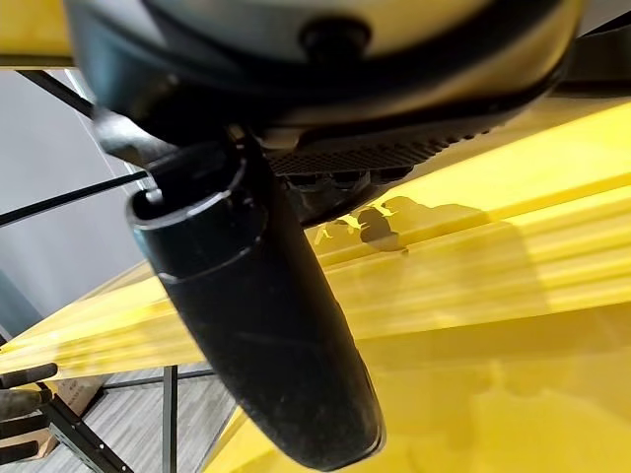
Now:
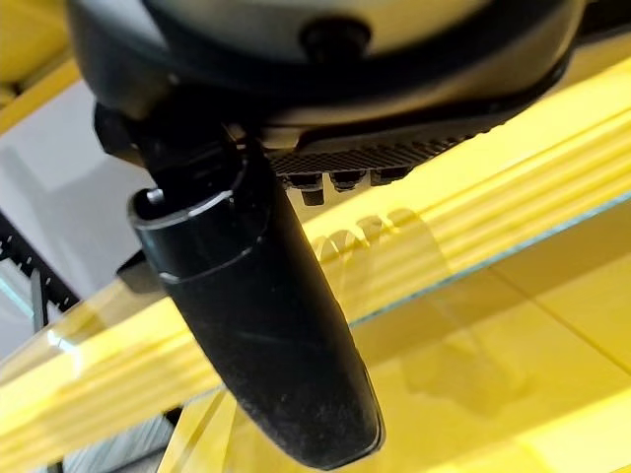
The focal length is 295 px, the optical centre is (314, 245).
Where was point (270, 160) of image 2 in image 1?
on the gripper
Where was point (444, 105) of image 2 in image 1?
on the gripper
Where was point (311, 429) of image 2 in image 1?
on the gripper
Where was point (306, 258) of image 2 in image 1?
on the gripper
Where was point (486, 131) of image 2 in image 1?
on the gripper
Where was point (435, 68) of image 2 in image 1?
on the gripper
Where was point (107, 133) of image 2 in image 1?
on the gripper
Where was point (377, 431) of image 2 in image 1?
on the gripper
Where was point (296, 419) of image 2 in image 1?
on the gripper
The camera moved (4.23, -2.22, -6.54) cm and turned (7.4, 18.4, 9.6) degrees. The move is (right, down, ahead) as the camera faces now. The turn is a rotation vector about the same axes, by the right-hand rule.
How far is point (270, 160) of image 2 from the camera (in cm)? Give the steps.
In image 1: it moves with the camera, so can't triangulate
Estimated depth ≈ 6.8 cm
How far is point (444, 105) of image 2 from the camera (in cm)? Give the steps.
In image 1: it moves with the camera, so can't triangulate
Estimated depth ≈ 5.7 cm
